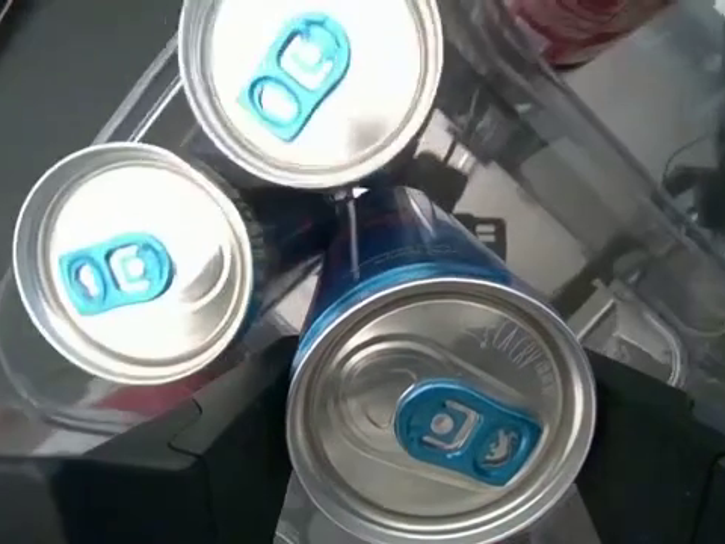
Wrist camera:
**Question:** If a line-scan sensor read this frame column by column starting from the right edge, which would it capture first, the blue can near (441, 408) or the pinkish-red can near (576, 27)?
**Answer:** the pinkish-red can

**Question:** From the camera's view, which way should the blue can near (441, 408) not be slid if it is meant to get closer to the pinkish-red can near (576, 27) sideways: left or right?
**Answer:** left

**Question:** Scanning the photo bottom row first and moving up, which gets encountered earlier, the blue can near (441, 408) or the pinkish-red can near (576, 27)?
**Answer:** the blue can

